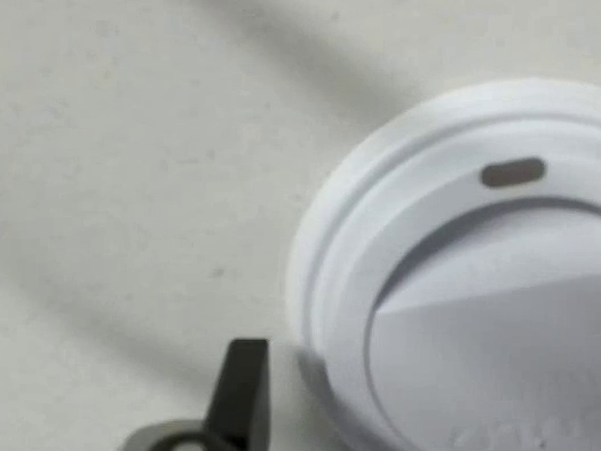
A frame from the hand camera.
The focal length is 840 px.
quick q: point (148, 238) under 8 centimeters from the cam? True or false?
false
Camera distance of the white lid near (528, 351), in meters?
approximately 0.162 meters
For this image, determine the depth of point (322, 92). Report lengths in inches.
approximately 6.0 inches
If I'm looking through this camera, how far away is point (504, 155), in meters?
approximately 0.147 meters
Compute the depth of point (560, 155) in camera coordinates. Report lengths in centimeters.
approximately 14.7 centimeters
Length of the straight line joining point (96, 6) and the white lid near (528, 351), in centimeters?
approximately 10.2 centimeters
